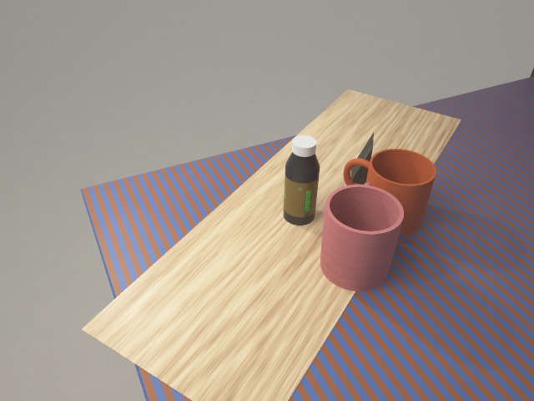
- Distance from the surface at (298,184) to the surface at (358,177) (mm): 150
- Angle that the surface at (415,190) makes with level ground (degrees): 90
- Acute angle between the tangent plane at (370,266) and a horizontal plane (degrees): 89
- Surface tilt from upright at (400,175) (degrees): 0
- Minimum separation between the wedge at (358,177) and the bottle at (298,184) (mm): 90
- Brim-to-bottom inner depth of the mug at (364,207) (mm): 91
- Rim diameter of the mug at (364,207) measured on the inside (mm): 78
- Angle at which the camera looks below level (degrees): 39
